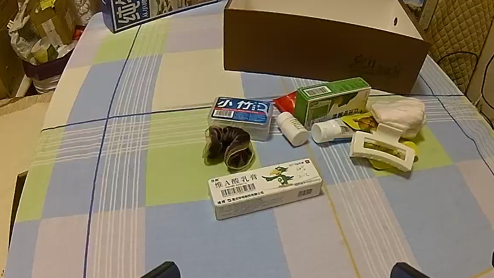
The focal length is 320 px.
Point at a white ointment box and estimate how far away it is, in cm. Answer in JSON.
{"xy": [266, 192], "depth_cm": 34.8}
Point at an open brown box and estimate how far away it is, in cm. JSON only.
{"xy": [324, 39], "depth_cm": 46.7}
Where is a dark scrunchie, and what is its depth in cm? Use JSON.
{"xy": [228, 147], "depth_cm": 40.0}
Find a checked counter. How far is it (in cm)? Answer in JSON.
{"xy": [251, 254], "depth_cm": 32.9}
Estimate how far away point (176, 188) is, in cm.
37.0
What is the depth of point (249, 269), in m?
0.318
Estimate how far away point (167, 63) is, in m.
0.525
